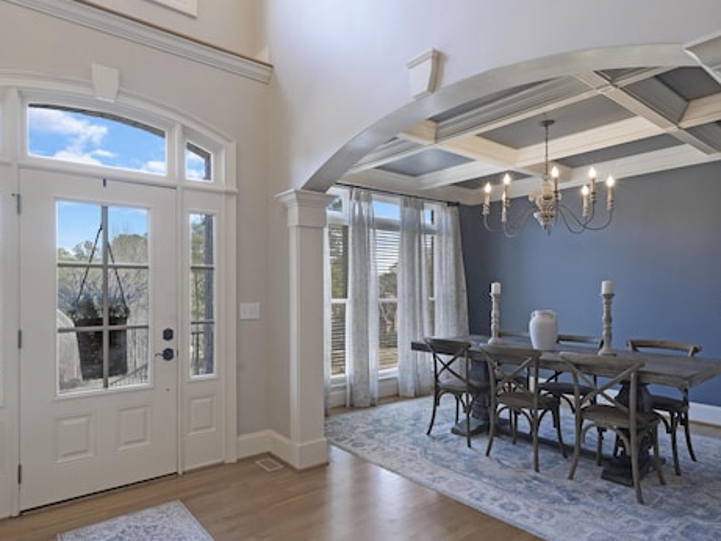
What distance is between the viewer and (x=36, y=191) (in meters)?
2.77

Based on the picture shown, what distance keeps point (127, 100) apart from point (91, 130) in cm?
31

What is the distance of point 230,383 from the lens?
11.5 feet

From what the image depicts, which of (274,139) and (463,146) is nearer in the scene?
(274,139)

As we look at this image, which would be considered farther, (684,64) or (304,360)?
(304,360)

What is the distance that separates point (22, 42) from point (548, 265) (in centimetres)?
548

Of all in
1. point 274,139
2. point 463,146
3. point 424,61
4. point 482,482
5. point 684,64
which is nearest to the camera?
point 684,64

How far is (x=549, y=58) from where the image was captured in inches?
82.9

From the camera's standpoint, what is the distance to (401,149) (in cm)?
443

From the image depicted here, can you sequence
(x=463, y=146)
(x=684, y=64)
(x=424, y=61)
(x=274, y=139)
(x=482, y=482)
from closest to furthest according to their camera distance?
(x=684, y=64) < (x=424, y=61) < (x=482, y=482) < (x=274, y=139) < (x=463, y=146)

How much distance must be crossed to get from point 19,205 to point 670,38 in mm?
3354

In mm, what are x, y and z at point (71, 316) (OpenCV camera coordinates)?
(-1881, 302, 2905)

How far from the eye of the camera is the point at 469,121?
374cm

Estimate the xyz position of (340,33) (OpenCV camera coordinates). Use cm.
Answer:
(-15, -160, 320)

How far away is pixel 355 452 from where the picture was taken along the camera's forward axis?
3736mm

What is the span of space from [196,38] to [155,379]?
8.38ft

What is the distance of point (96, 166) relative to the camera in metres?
3.00

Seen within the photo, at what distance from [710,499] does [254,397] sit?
10.4 ft

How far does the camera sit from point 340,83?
10.4ft

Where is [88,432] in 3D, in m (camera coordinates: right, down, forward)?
(-1.79, 1.07, 2.92)

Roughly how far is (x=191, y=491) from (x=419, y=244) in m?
3.96

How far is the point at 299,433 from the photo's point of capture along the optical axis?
3433 mm
